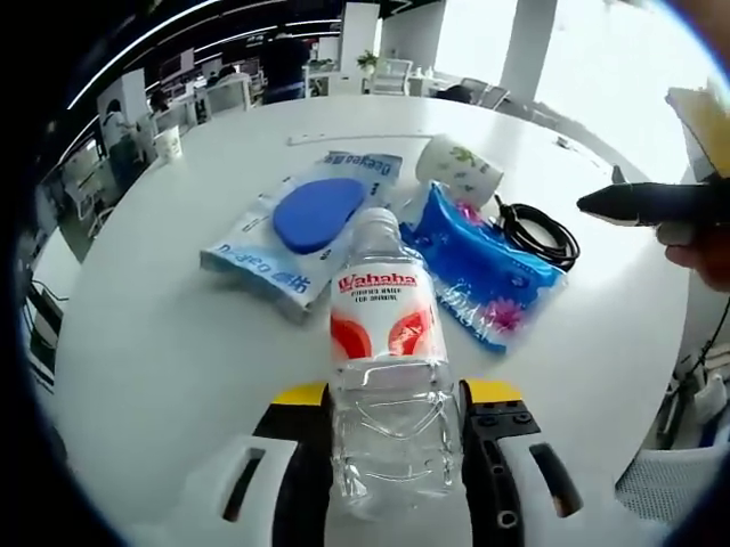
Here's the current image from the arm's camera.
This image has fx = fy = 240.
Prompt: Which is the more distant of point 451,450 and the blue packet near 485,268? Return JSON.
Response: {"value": "blue packet near 485,268"}

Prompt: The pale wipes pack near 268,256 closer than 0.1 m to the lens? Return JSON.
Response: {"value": false}

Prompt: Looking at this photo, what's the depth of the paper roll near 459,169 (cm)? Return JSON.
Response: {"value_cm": 22.0}

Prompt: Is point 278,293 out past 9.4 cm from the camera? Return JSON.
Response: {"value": true}

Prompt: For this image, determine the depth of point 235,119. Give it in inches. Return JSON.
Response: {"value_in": 20.9}

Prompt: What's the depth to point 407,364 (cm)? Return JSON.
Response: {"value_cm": 9.1}

